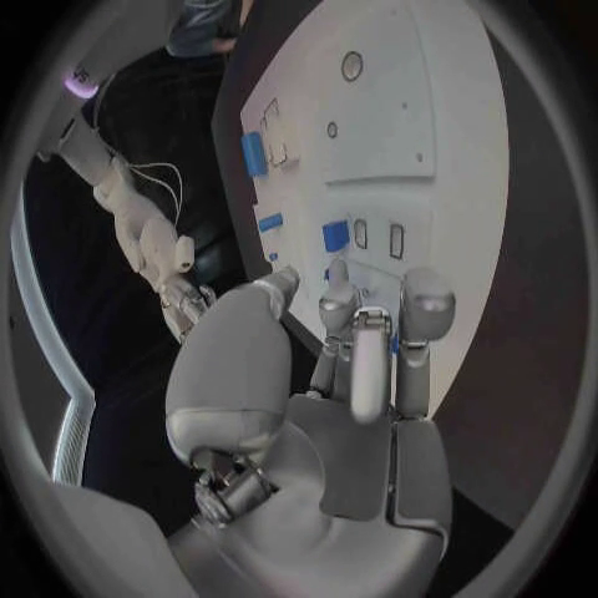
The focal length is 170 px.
est. distance point [261, 208] to point [435, 252] (inches) = 12
point [389, 223] observed depth (inches) = 5
depth of point [300, 143] (inches) = 7
Euclidean distance point [300, 143] to point [269, 167] (inches) = 4
point [261, 208] range from camera (inches) = 12
depth reading for point [252, 180] (inches) = 12
depth to point [435, 252] (inches) = 4
